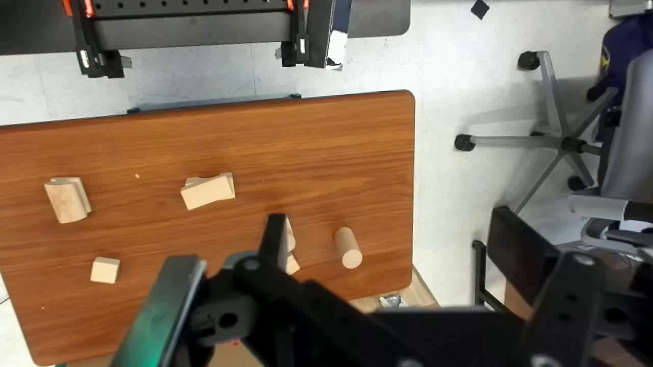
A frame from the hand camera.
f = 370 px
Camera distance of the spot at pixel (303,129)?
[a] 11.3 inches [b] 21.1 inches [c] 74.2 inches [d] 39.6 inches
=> b
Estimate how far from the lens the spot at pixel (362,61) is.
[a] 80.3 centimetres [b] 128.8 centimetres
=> b
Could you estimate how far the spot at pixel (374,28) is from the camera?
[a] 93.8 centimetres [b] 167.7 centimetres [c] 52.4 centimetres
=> c
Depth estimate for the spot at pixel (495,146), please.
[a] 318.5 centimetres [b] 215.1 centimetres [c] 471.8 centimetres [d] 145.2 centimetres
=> d
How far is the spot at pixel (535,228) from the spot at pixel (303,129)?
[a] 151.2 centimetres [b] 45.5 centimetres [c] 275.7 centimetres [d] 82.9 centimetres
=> a
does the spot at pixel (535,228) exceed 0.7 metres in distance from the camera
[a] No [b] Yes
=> b
